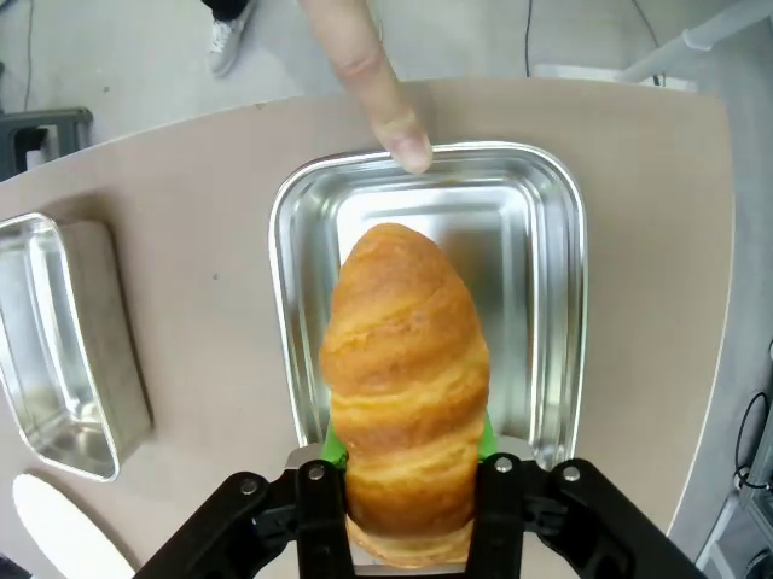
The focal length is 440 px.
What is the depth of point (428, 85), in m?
0.197
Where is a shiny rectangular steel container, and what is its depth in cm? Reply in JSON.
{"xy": [70, 379], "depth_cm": 29.0}
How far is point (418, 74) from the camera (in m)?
0.929
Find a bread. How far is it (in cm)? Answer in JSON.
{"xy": [404, 355], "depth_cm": 10.0}
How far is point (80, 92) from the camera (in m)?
1.151
